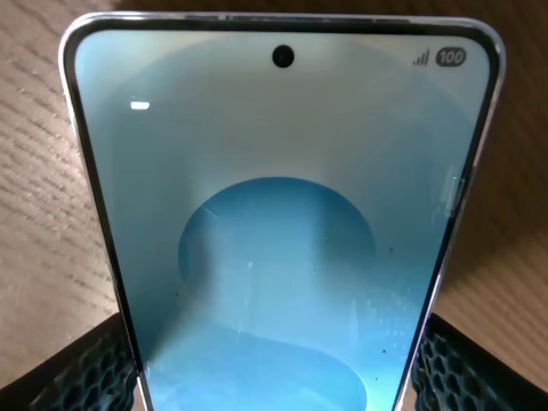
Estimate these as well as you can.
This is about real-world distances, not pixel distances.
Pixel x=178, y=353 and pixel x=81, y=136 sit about 5.4 cm from each other.
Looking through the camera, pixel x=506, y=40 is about 6.9 cm away.
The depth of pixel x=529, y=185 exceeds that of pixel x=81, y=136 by 2.4 cm.
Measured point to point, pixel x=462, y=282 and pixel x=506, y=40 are 6.0 cm apart.
